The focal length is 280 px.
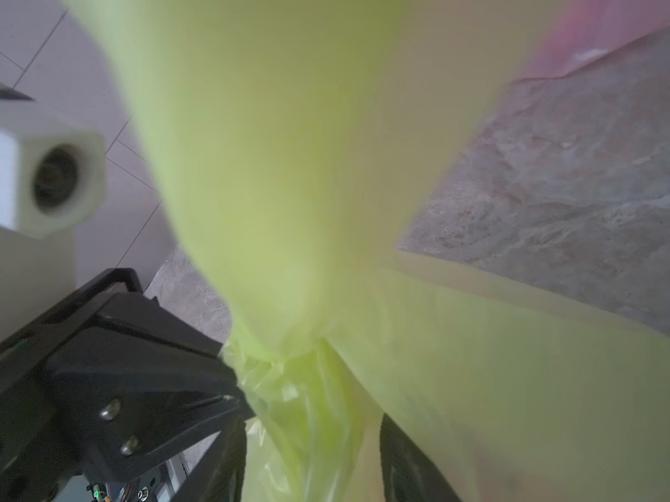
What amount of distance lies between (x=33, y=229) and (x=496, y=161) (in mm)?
377

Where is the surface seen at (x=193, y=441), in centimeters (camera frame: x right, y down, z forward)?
(-6.7, 8.4, 12.5)

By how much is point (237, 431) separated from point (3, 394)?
79 mm

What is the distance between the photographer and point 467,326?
0.27 metres

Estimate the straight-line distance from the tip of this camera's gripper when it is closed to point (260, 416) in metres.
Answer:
0.03

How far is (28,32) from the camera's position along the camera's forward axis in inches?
17.02

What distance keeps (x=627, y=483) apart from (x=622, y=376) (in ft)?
0.20

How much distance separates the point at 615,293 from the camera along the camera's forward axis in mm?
238

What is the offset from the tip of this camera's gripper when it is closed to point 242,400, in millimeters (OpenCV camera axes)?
(-35, 8, 27)

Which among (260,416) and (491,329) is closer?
(260,416)

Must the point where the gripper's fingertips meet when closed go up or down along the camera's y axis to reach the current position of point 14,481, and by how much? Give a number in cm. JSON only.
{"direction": "down", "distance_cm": 2.6}

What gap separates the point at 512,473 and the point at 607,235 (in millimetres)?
196

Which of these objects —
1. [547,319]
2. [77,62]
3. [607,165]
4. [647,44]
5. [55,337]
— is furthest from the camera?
[77,62]

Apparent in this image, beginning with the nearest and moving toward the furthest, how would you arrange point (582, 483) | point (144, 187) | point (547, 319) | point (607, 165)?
point (582, 483) < point (547, 319) < point (607, 165) < point (144, 187)

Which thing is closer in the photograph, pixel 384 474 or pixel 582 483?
pixel 384 474

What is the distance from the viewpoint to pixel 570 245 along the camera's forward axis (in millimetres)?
265

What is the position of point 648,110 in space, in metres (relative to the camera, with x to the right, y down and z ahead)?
(0.280, -0.118, 0.282)

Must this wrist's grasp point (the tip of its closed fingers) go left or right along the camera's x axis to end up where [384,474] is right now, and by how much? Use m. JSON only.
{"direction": "right", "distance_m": 0.022}

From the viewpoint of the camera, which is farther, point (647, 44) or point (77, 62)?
point (77, 62)

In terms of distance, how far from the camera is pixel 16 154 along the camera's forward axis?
68 mm

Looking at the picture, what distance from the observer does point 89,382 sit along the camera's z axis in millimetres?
99

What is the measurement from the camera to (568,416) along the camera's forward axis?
0.21 m

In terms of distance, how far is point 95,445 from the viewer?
11.3cm

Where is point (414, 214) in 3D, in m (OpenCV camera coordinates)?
(0.094, -0.040, 0.349)

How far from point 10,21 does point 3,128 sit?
2.067ft

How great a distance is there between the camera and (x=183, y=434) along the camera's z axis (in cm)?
12.2

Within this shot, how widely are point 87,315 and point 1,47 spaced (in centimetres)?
61.4
